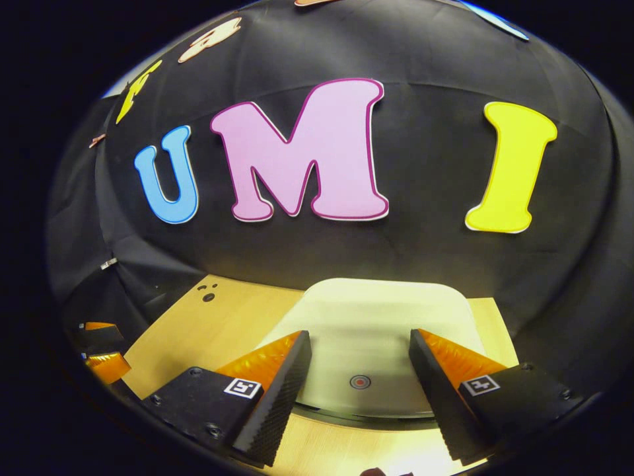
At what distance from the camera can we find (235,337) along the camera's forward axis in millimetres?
506

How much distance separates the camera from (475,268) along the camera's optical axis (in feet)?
1.279

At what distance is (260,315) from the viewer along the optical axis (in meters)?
0.588

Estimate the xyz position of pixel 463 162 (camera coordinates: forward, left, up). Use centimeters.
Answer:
(26.7, -23.2, 14.6)

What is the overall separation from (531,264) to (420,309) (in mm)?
428

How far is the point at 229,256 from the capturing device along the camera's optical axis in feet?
2.084

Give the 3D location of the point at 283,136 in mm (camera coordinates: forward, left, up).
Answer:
(341, 69, 206)

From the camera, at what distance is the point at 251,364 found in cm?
9.1

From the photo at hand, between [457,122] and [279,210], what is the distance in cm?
38.9

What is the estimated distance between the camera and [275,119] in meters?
0.325

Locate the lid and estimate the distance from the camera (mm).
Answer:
[366, 310], 212 mm

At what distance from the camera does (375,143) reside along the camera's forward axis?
0.994 feet

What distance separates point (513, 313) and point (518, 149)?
60.8 centimetres

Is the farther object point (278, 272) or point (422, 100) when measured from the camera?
point (278, 272)

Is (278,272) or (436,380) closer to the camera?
(436,380)

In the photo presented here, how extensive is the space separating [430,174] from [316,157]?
0.656 feet

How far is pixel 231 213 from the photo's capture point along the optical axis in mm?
497

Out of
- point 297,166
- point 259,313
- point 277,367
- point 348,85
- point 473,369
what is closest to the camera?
point 473,369
